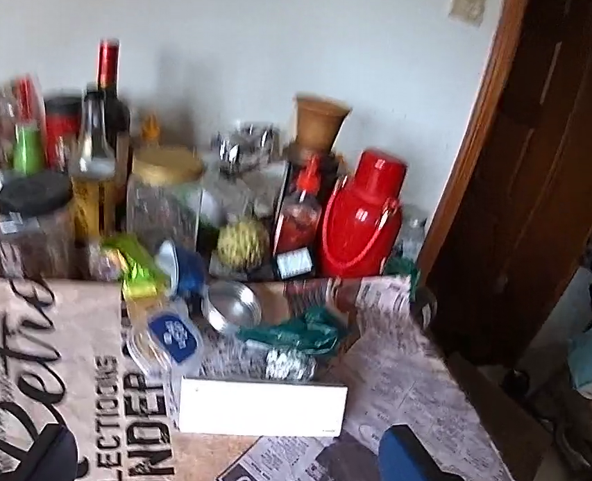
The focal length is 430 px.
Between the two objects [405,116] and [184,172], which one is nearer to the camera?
[184,172]

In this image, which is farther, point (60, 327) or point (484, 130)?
point (484, 130)

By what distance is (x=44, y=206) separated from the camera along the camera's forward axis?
15.39 inches

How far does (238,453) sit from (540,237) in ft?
5.505

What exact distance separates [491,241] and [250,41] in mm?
1512

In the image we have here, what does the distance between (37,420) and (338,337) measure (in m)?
0.304

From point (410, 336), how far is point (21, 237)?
509 millimetres

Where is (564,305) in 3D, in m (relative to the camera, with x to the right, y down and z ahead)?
(1.175, 0.217, 1.570)

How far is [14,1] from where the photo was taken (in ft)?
1.734

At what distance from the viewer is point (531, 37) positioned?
4.820 feet

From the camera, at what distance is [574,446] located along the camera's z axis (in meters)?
1.330

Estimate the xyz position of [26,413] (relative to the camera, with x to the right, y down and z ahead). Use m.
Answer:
(-0.255, 0.158, 0.322)

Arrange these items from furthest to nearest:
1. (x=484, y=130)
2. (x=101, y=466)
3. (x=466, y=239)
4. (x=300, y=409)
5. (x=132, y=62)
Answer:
1. (x=466, y=239)
2. (x=484, y=130)
3. (x=132, y=62)
4. (x=300, y=409)
5. (x=101, y=466)

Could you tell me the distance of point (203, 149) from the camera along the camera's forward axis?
75.9 cm

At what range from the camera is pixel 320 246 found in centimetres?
60.9

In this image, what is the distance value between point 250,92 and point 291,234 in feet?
1.104

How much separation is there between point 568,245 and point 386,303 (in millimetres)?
1319

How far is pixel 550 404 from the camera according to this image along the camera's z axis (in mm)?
1457

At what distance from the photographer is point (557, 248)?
1.531 m

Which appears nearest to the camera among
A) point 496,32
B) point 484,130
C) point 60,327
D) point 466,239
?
point 60,327

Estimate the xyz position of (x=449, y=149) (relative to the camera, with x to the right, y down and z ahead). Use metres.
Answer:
(0.383, -0.234, 1.003)

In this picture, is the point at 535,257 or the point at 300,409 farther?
the point at 535,257

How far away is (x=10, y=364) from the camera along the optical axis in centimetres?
36.2
